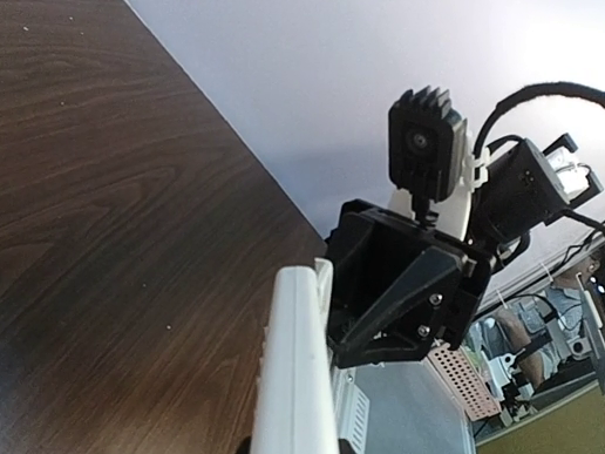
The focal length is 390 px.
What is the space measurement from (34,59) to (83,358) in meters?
0.342

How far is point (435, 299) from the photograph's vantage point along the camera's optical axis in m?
0.193

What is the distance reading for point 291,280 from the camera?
0.139m

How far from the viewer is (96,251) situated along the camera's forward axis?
297 mm

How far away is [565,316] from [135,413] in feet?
2.832

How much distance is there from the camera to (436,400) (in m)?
0.738

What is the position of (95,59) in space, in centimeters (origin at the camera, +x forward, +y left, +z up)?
(45.3, 27.7, 23.1)

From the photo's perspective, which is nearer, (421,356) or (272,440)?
(272,440)

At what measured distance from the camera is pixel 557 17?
570mm

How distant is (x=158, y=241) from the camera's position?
0.371 m

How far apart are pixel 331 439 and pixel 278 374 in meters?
0.022

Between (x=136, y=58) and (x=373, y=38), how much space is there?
0.409 metres

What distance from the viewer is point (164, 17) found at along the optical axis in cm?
70.0

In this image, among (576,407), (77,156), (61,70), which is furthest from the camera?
(576,407)

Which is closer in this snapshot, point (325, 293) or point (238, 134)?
point (325, 293)

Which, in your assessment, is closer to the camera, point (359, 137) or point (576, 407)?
point (359, 137)

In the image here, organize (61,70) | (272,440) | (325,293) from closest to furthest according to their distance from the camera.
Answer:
(272,440), (325,293), (61,70)

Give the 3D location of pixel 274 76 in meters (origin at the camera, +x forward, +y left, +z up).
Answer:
(0.705, 0.050, 0.282)

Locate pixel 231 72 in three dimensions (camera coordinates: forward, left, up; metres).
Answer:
(0.714, 0.134, 0.299)

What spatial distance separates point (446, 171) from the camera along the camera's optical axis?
184 millimetres

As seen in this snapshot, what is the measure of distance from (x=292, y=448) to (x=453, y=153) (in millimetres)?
157

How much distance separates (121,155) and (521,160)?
378mm

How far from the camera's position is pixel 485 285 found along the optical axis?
211 millimetres
